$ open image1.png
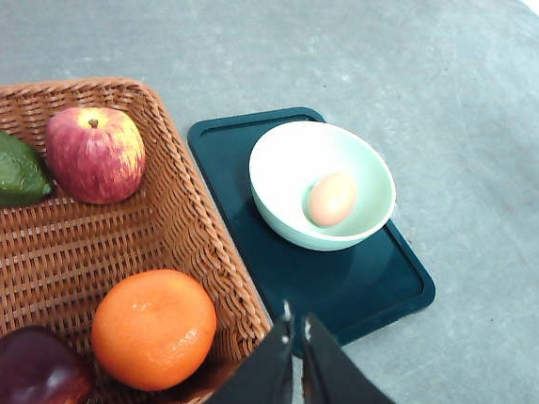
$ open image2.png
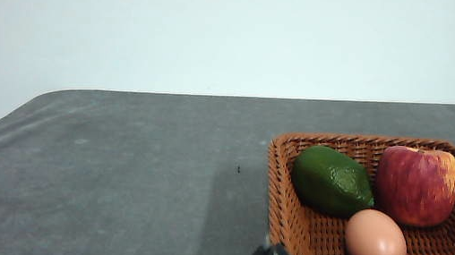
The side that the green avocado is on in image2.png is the right.
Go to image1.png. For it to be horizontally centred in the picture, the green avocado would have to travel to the right.
